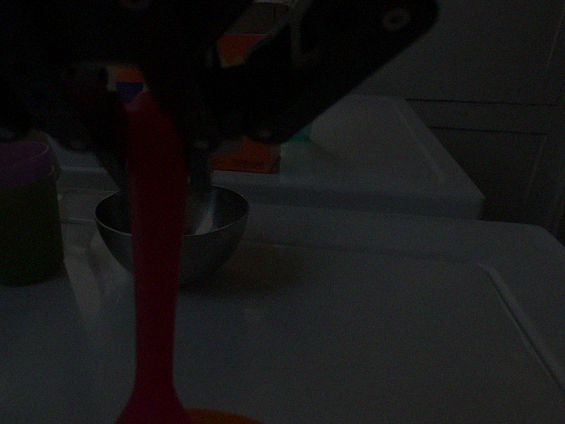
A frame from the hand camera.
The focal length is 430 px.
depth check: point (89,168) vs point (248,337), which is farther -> point (89,168)
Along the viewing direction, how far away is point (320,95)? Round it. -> 10 centimeters
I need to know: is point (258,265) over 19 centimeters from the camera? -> yes
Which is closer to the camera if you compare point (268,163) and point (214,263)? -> point (214,263)
